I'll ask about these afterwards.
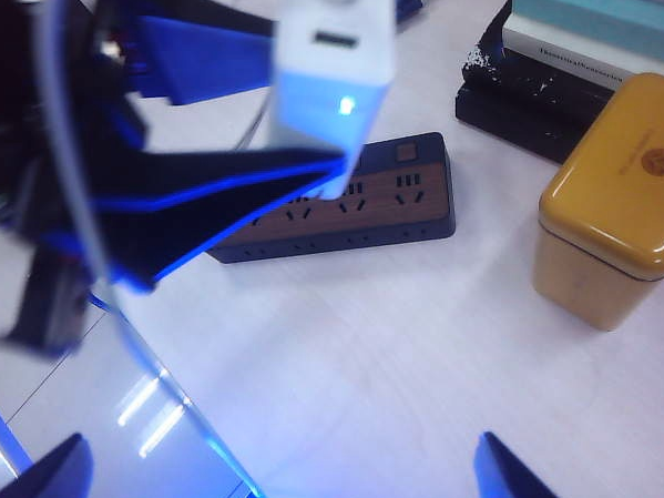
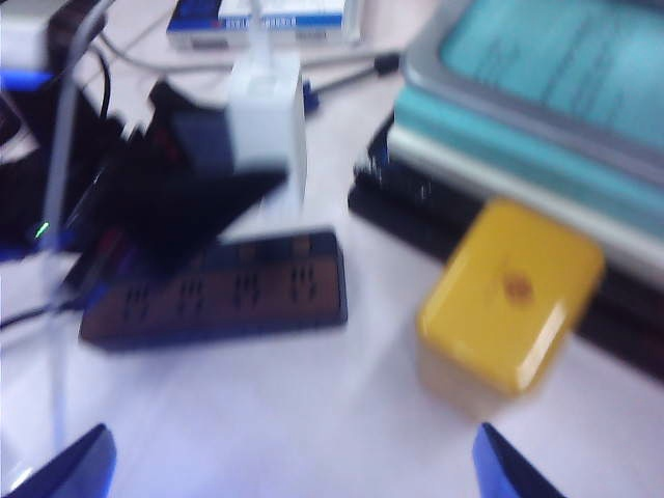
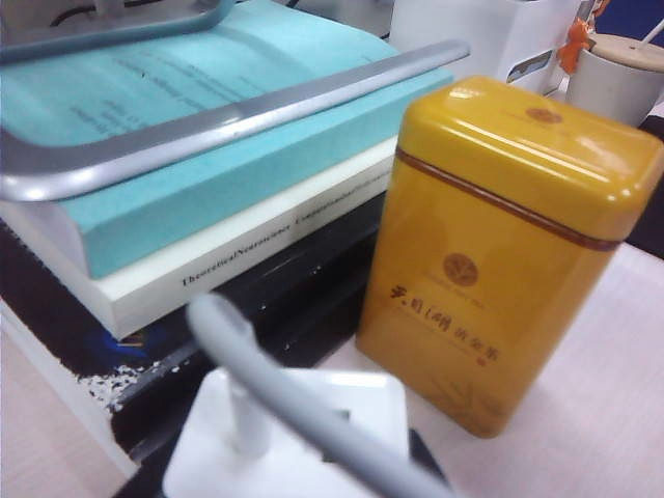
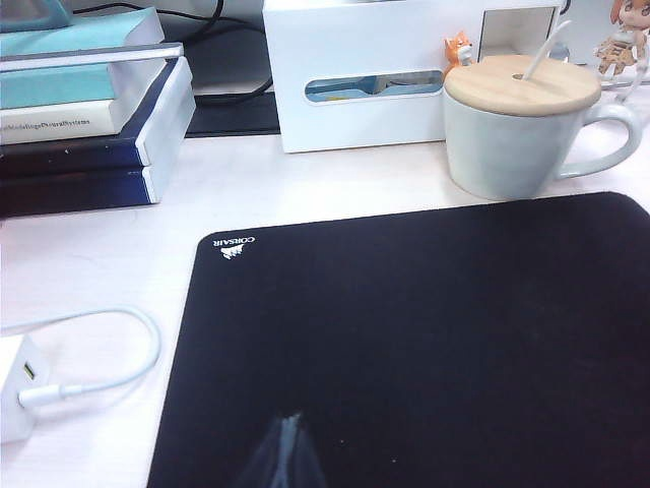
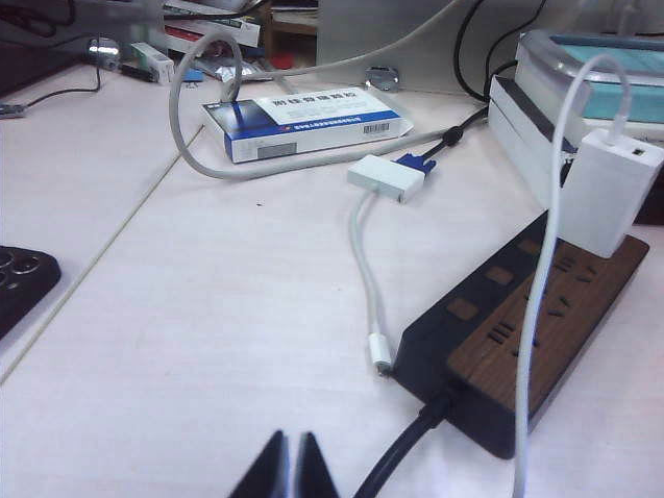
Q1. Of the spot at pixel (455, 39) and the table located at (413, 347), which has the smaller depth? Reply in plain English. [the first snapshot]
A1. The closer one is the table located at (413, 347).

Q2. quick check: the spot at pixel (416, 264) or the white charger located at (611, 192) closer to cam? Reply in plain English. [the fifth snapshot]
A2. The white charger located at (611, 192) sits closer.

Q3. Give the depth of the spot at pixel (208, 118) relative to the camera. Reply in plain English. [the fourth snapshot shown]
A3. Its depth is about 49.7 cm.

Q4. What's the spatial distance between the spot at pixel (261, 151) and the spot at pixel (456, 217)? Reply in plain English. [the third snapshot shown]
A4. approx 8.8 cm

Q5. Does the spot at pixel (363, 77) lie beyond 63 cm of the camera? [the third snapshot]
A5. no

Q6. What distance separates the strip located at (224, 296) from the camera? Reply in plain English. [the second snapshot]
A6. 34.7 cm from the camera.

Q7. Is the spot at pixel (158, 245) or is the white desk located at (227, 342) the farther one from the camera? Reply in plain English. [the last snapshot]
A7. The spot at pixel (158, 245).

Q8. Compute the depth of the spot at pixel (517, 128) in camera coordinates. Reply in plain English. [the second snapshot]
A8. Roughly 29.0 cm.

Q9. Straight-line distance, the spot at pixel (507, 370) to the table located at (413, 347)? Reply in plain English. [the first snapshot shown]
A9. About 6.2 cm.

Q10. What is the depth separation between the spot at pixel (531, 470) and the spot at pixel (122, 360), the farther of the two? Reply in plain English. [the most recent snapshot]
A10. 3.8 cm farther.

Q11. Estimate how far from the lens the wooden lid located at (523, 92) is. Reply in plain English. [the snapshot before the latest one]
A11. Around 31.0 cm.

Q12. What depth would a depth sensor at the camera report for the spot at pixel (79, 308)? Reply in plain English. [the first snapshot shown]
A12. Looks like 15.8 cm.

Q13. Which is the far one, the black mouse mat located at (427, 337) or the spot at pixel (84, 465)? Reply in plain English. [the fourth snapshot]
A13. The black mouse mat located at (427, 337) lies farther out.

